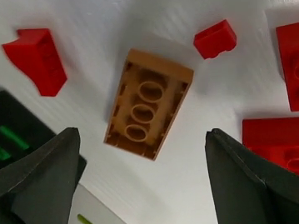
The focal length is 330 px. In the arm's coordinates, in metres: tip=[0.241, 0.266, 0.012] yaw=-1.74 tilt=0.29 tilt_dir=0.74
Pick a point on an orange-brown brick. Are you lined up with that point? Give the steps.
Orange-brown brick: pixel (149, 103)
Going straight down, the gripper lands at: (150, 106)
Gap right in the image ~ 0.000 m
Gap up in the image ~ 0.000 m
Image right, in the arm's axes = (cos(yaw), sin(yaw)) = (cos(-1.74), sin(-1.74)) = (-0.168, -0.986)
Image up, in the arm's axes = (-sin(yaw), cos(yaw)) = (0.986, -0.168)
Move = gap right * image right + gap up * image up = 0.000 * (-0.168, -0.986) + 0.000 * (0.986, -0.168) = (0.000, 0.000) m
Goal = tip + move = (0.241, 0.266) + (0.000, 0.000) = (0.241, 0.266) m
Length of the move = sqrt(0.000**2 + 0.000**2) = 0.000 m
Lined up (within 0.02 m)? 0.000 < 0.02, so yes
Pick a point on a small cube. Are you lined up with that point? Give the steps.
Small cube: pixel (216, 39)
Going straight down, the gripper lands at: (150, 106)
Gap right in the image ~ 0.028 m
Gap up in the image ~ 0.039 m
Image right, in the arm's axes = (cos(yaw), sin(yaw)) = (cos(-1.74), sin(-1.74)) = (-0.168, -0.986)
Image up, in the arm's axes = (-sin(yaw), cos(yaw)) = (0.986, -0.168)
Move = gap right * image right + gap up * image up = 0.028 * (-0.168, -0.986) + 0.039 * (0.986, -0.168) = (0.034, -0.034) m
Goal = tip + move = (0.241, 0.266) + (0.034, -0.034) = (0.275, 0.232) m
Length of the move = sqrt(0.034**2 + (-0.034)**2) = 0.048 m
Lined up (within 0.02 m)? 0.048 >= 0.02, so no
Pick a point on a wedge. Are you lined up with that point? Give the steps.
Wedge: pixel (39, 58)
Going straight down, the gripper lands at: (150, 106)
Gap right in the image ~ -0.054 m
Gap up in the image ~ 0.022 m
Image right, in the arm's axes = (cos(yaw), sin(yaw)) = (cos(-1.74), sin(-1.74)) = (-0.168, -0.986)
Image up, in the arm's axes = (-sin(yaw), cos(yaw)) = (0.986, -0.168)
Move = gap right * image right + gap up * image up = -0.054 * (-0.168, -0.986) + 0.022 * (0.986, -0.168) = (0.031, 0.050) m
Goal = tip + move = (0.241, 0.266) + (0.031, 0.050) = (0.272, 0.316) m
Length of the move = sqrt(0.031**2 + 0.050**2) = 0.059 m
Lined up (within 0.02 m)? 0.059 >= 0.02, so no
